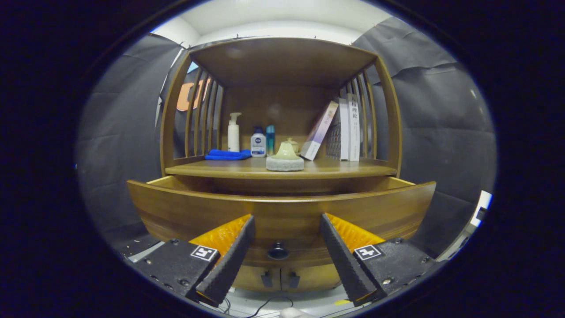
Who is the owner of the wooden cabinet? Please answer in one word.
Unknown
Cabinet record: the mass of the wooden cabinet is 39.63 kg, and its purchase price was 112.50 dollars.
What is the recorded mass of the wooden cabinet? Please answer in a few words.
39.63 kg
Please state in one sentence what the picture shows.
The picture shows a two-fingered gripper in front of a wooden cabinet with assorted items on its shelf and a partly open drawer.
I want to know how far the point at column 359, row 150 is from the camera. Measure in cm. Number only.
43.2
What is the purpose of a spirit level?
A spirit level is used to check whether a surface is perfectly horizontal or vertical.
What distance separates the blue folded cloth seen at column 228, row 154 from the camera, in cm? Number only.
44.8
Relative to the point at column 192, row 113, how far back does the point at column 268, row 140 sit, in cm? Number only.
23.1
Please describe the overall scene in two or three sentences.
A wide-angle view shows a wooden cabinet with an open shelf above a drawer that is pulled partly open. The shelf holds several bottles, a blue item, a pale object with a rounded base and some upright books or boxes. Two dark gripper fingers with orange inner surfaces extend into the foreground, and dark sheeting covers the surroundings on both sides.
